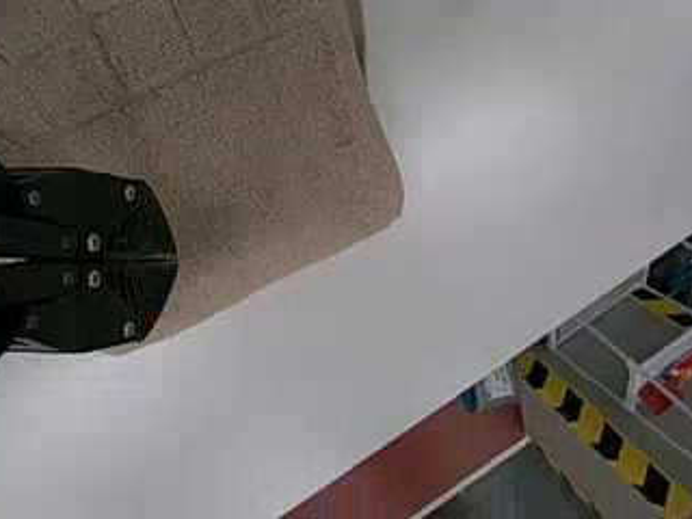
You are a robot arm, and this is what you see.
[request] Who's closer to the camera, point column 390, row 444 or the towel located at column 280, row 171?
[reply] the towel located at column 280, row 171
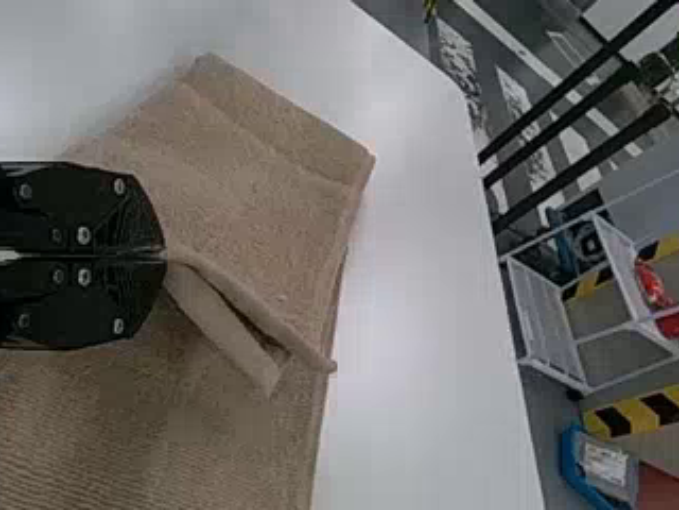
[request] Who's closer to the camera, the towel located at column 234, row 181 or point column 459, row 141?
[reply] the towel located at column 234, row 181
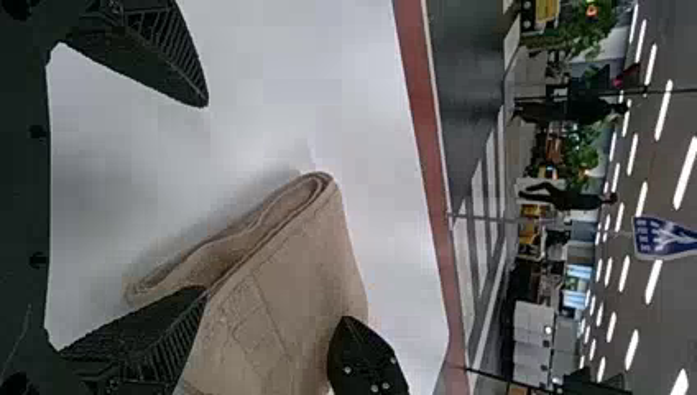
[request] Who's closer to the camera, point column 163, row 99 or the towel located at column 288, row 303?
[reply] point column 163, row 99
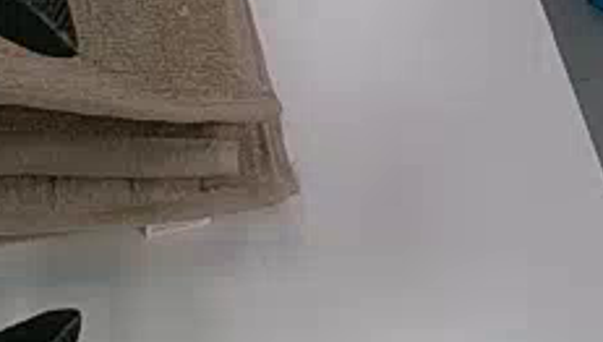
[request] Who's closer to the camera, point column 176, row 249 or point column 332, row 58?
[reply] point column 176, row 249
